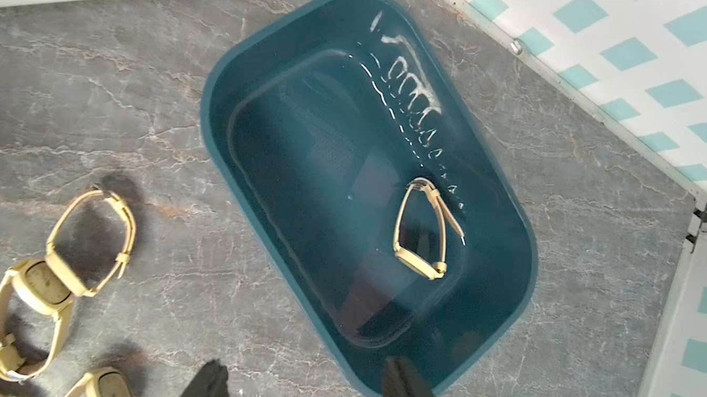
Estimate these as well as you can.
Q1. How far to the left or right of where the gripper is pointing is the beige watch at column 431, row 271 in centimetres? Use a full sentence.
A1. The horizontal offset in the image from the tool tip to the beige watch at column 431, row 271 is 9.4 cm to the right.

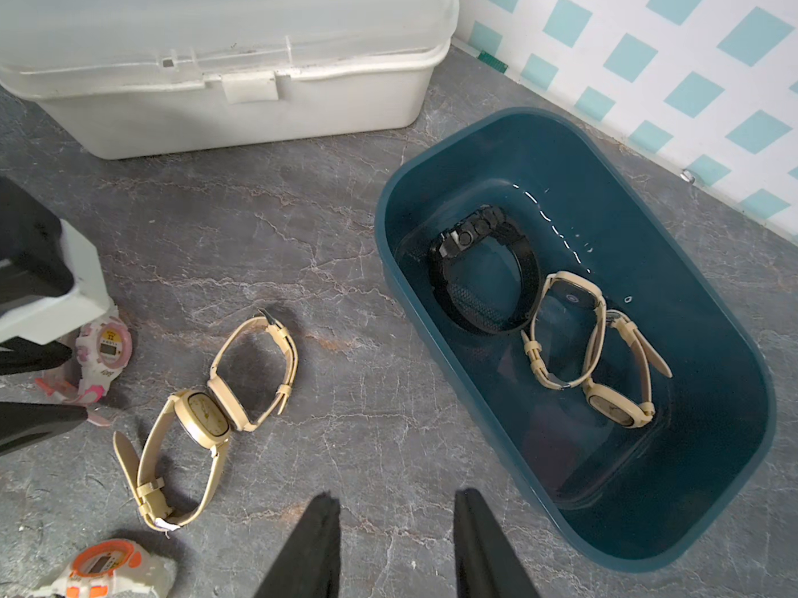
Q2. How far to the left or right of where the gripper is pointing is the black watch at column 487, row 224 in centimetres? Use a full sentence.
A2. The horizontal offset in the image from the tool tip to the black watch at column 487, row 224 is 6.0 cm to the right.

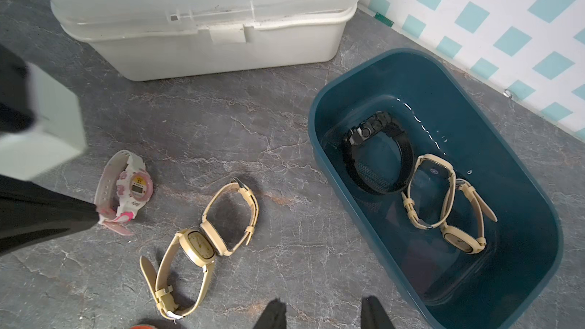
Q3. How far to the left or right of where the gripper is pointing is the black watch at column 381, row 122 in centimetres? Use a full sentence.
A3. The horizontal offset in the image from the tool tip to the black watch is 5.8 cm to the right.

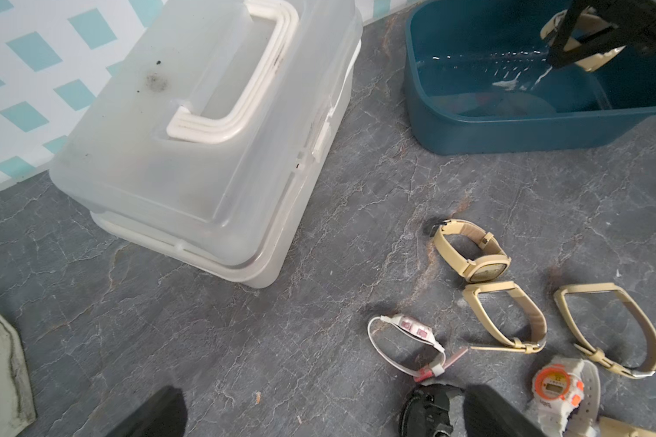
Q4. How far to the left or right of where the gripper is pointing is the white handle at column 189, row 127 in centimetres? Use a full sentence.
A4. The horizontal offset in the image from the tool tip to the white handle at column 189, row 127 is 8.6 cm to the left.

